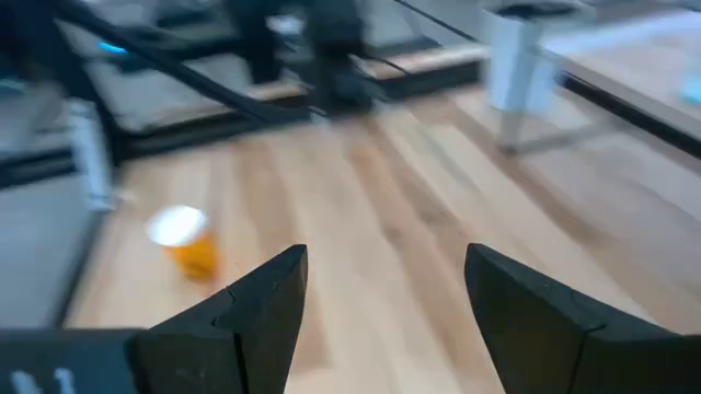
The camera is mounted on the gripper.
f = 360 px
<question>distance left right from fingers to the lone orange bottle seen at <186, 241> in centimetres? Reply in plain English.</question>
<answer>16.6 cm left.</answer>
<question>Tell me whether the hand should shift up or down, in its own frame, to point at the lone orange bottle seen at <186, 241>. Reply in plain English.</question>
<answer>The gripper should go down.</answer>
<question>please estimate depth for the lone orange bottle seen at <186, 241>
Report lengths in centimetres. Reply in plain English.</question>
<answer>About 32.4 cm.</answer>
